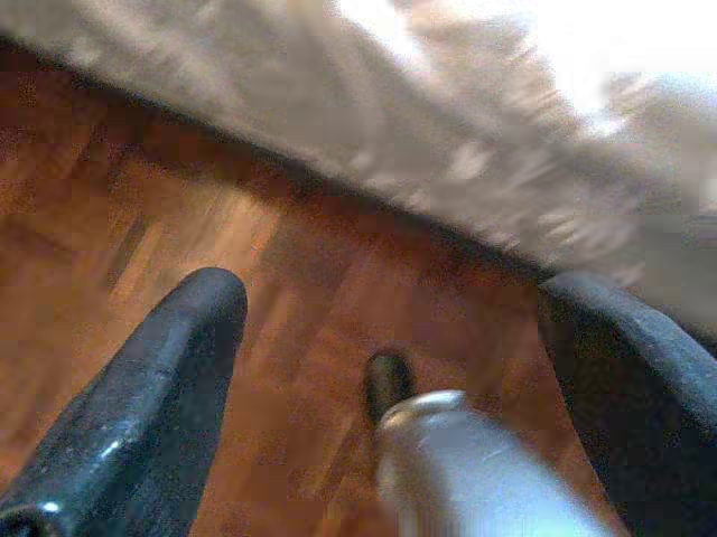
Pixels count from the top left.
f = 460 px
(1) Check which of the spot at (192,408) and the spot at (369,378) is farther from the camera.
Solution: the spot at (369,378)
(2) distance camera the spot at (294,361)
Solution: 25.4 in
(3) How far off is the spot at (369,378) from the spot at (294,361)?
Solution: 4.3 in
(4) Please identify which of the spot at (630,209) and the spot at (632,57) is nearest the camera.
Solution: the spot at (632,57)
(5) Estimate the true distance between the spot at (279,337) and the spot at (630,209).
Solution: 19.7 in
(6) Determine whether the spot at (645,487) is positioned at a distance of less than 1.2 in from the camera. Yes or no?
Solution: no
